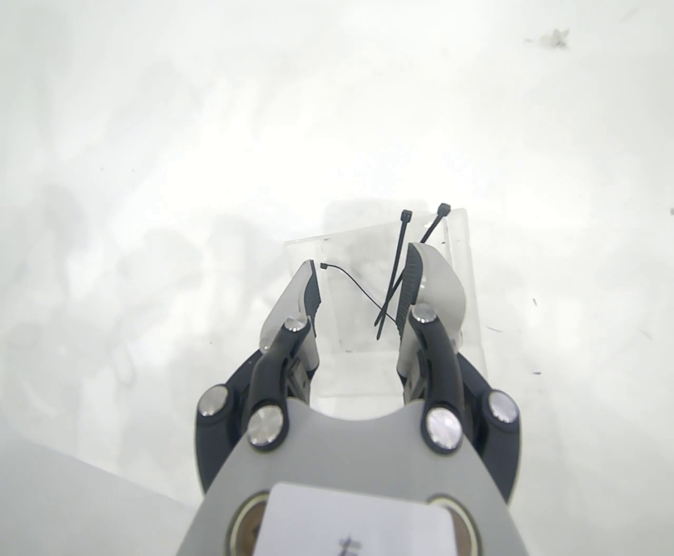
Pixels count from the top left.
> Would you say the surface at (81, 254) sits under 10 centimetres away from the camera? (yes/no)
no
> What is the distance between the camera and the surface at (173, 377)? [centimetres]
20.8 centimetres
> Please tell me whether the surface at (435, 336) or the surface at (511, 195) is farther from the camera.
the surface at (511, 195)
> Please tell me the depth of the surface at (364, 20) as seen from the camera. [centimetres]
13.9 centimetres
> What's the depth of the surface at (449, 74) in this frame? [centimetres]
13.3 centimetres
